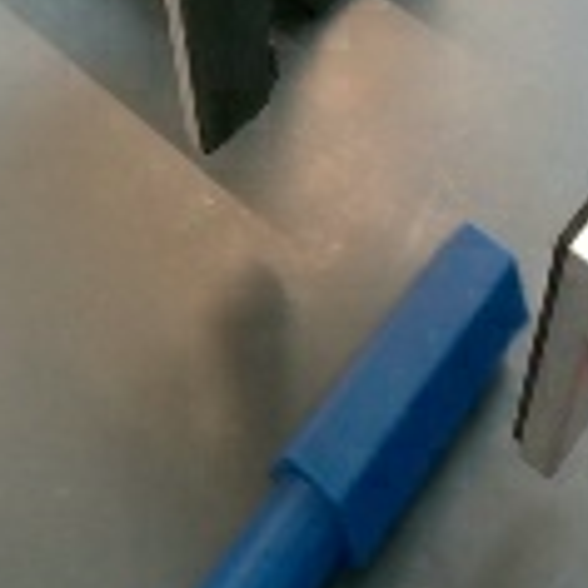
**What distance separates the surface at <550, 401> from the camera? Answer in a sentence.**
It's roughly 12.4cm from the lens.

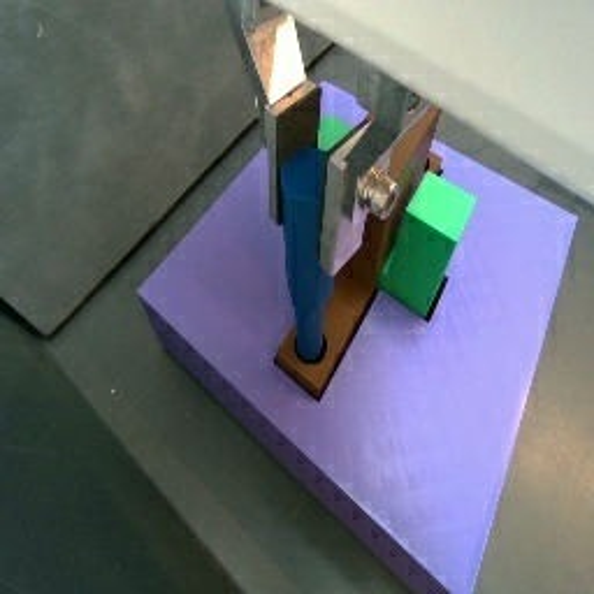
**What distance separates the surface at <228, 444> from the camera? Answer in a sentence.**
It's roughly 25.3cm from the lens.

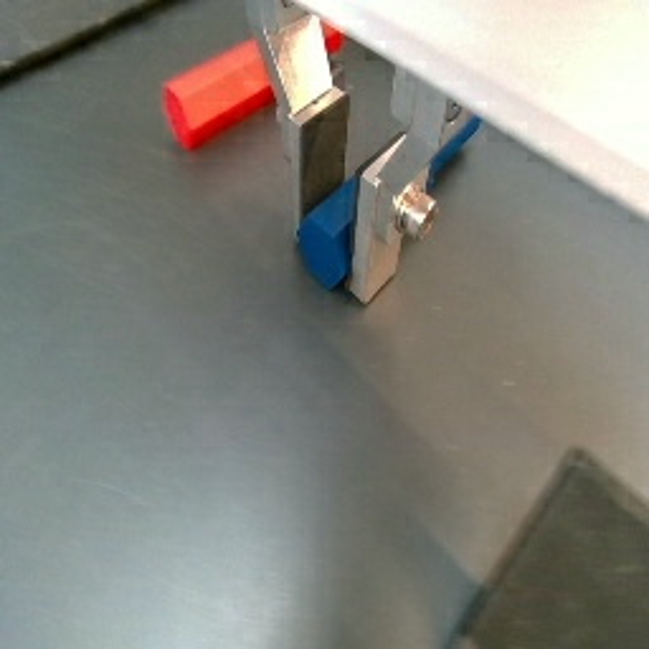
**What distance separates the surface at <346, 57> from the camera? Answer in a sentence.**
It's roughly 22.7cm from the lens.

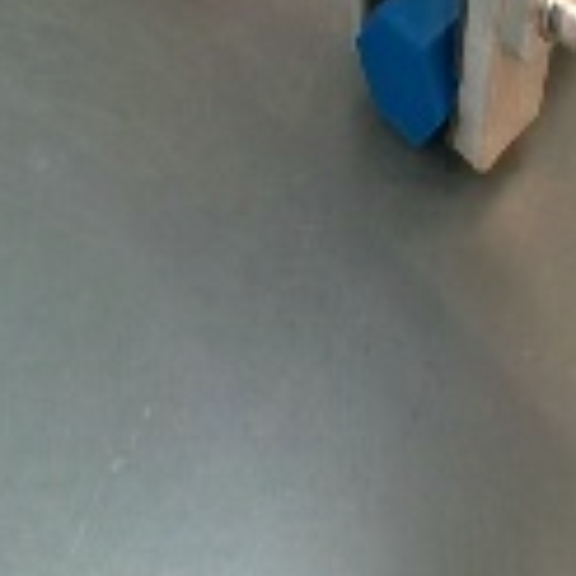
**What distance separates the surface at <161, 545> from the camera? Answer in a sentence.**
It's roughly 12.0cm from the lens.

